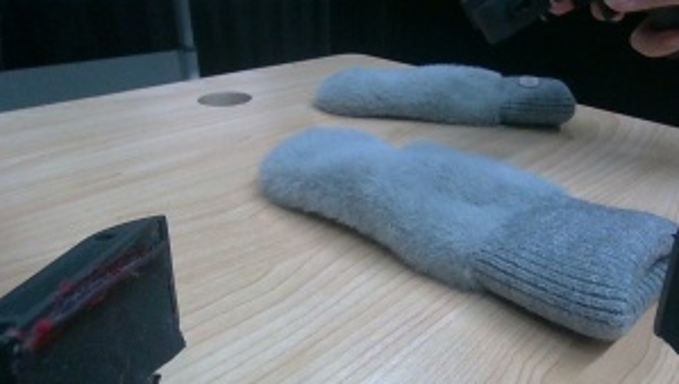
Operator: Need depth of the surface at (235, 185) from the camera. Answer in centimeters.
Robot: 31.0 cm
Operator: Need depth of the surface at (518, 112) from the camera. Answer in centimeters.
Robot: 40.2 cm
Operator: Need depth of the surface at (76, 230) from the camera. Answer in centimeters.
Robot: 26.2 cm
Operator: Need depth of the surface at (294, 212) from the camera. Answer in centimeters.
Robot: 27.9 cm
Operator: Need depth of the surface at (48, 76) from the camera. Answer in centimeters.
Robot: 97.5 cm
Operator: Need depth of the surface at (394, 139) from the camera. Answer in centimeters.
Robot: 38.2 cm
